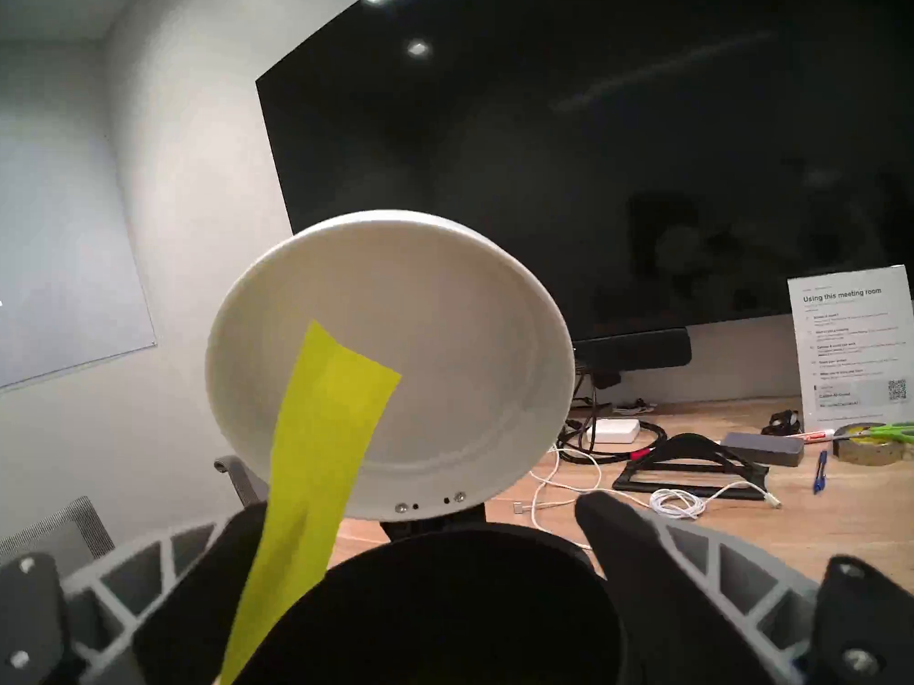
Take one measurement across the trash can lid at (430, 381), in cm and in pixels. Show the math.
Physical size ≈ 17.3 cm
Endpoints: (229, 292), (555, 437)
Size in pixels = √((555 − 229)² + (437 − 292)²) = 357 px
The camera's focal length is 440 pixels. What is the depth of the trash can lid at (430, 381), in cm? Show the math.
Depth = focal length × physical size ÷ size in pixels = 440 × 17.3 ÷ 357 = 21.3 cm
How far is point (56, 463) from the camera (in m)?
1.849
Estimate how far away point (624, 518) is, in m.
0.091
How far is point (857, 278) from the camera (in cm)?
63.3
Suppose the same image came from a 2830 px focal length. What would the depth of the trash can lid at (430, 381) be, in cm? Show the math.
Depth = focal length × physical size ÷ size in pixels = 2830 × 17.3 ÷ 357 = 137.1 cm
